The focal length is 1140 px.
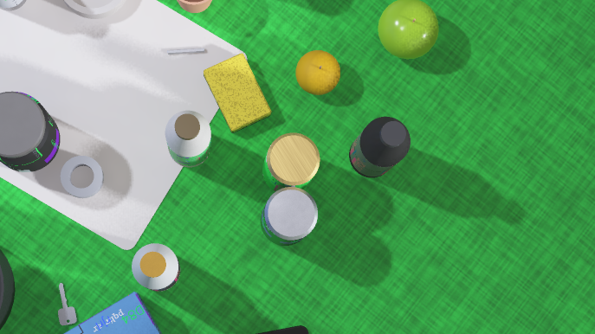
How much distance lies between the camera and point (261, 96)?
4.963 feet

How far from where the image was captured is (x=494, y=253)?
1.535 metres

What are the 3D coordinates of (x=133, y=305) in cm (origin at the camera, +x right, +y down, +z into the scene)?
(-20.3, 17.1, 141.7)

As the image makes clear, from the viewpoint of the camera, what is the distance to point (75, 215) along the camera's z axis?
149.8 cm

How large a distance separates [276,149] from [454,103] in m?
0.291

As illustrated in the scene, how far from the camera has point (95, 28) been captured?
153.2cm

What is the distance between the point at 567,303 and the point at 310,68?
1.544ft

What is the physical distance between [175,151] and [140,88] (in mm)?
159

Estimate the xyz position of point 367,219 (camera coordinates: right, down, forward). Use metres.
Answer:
(0.094, 0.070, 1.528)

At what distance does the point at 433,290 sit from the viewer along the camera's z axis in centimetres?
152.2

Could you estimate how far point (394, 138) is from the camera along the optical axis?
4.439 ft

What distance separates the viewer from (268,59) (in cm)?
154.6

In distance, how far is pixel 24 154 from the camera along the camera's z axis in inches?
54.36

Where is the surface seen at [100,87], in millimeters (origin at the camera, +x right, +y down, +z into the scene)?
(-261, -105, 1522)

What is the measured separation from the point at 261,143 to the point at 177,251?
18.2cm

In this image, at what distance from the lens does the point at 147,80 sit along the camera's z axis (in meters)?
1.528
